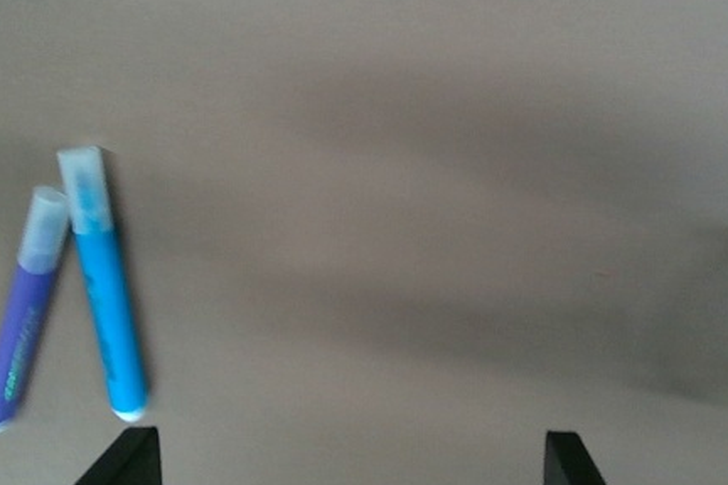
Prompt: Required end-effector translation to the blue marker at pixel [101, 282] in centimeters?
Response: 12 left; 2 up; 12 forward

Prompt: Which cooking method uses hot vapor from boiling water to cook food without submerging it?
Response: Steaming

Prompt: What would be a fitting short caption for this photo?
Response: Two capped markers on a plain surface

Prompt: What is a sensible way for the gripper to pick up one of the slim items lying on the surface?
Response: Grip across the middle of its barrel

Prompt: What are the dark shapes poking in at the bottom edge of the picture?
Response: They are the tips of the gripper's black fingers.

